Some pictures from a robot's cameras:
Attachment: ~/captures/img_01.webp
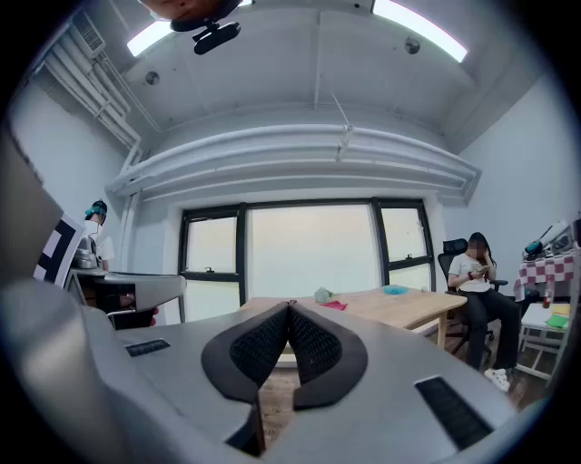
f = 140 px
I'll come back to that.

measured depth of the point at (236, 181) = 4 feet
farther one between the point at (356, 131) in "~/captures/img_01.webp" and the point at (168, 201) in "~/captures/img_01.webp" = the point at (168, 201) in "~/captures/img_01.webp"
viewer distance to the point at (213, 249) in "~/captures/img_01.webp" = 5 feet
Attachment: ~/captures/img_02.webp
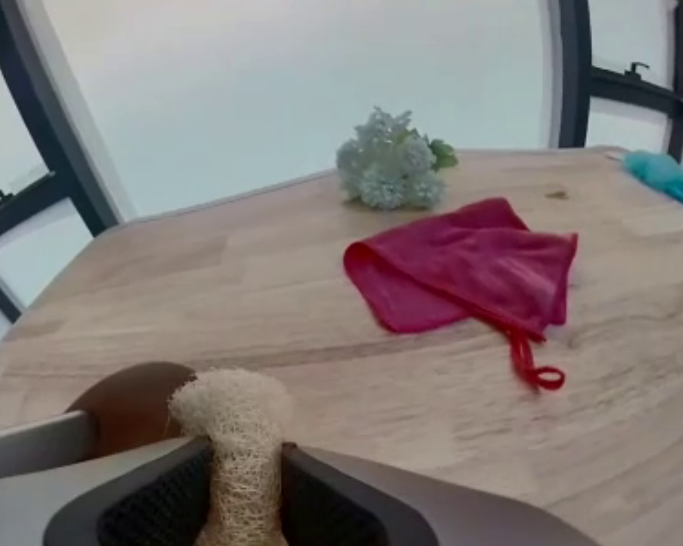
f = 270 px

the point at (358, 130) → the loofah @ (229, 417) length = 1 foot
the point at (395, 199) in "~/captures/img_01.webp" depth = 5 feet
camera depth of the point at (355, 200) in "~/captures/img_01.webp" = 5 feet
